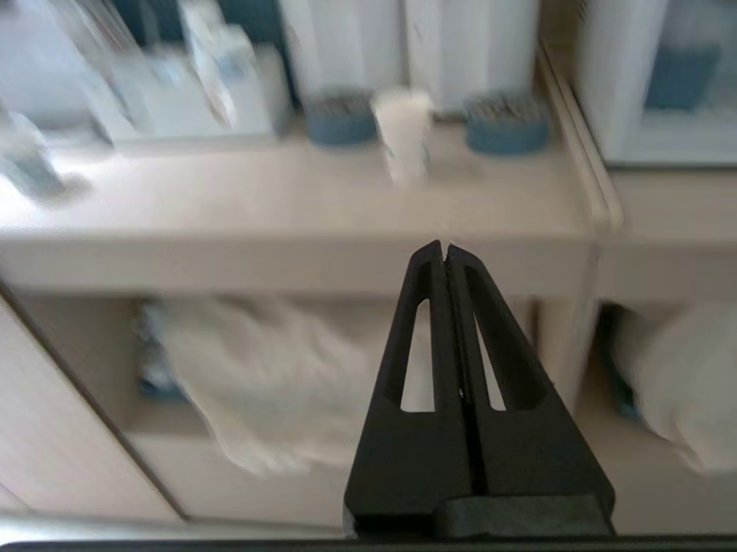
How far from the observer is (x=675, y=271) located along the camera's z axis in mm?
556

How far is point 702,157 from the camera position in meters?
0.60

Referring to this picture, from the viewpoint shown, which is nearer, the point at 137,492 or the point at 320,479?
the point at 320,479

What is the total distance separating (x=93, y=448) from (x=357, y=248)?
0.78 meters

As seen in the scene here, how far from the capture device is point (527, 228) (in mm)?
565

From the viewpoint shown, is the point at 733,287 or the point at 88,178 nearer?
the point at 733,287

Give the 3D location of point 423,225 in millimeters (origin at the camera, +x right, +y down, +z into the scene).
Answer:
(67, -60, 592)

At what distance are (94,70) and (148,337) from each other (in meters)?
0.52

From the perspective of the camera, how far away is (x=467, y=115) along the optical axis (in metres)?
0.72

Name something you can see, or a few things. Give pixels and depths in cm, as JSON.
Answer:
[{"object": "cup", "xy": [404, 133], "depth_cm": 62.6}]

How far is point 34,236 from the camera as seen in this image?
0.68m

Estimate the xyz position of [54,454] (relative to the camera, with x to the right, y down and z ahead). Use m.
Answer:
(-0.650, 0.371, 1.074)

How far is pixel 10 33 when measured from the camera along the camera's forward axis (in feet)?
2.66

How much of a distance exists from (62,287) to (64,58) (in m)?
0.38

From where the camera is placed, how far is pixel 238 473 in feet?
3.44

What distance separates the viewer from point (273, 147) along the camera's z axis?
0.79 meters

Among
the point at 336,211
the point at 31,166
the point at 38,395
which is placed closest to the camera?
the point at 336,211

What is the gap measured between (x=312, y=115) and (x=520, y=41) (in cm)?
32.8
